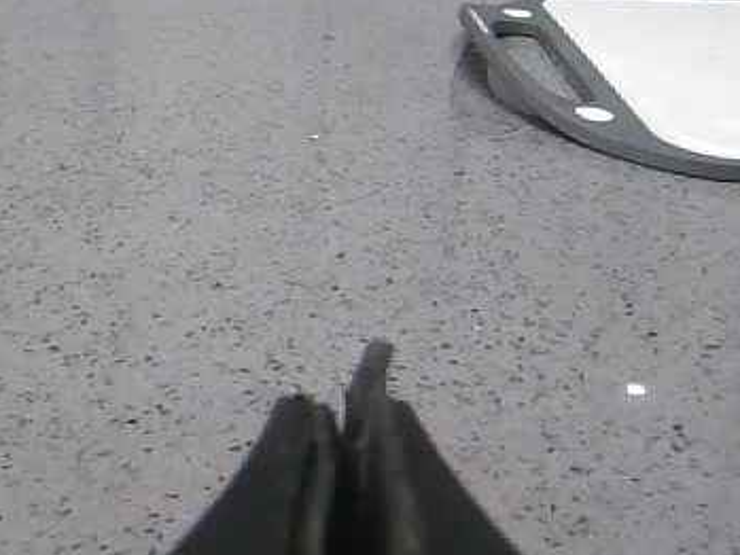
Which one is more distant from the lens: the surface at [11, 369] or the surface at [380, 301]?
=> the surface at [380, 301]
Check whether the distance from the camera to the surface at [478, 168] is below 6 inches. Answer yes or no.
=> no
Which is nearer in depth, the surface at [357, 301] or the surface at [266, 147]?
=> the surface at [357, 301]
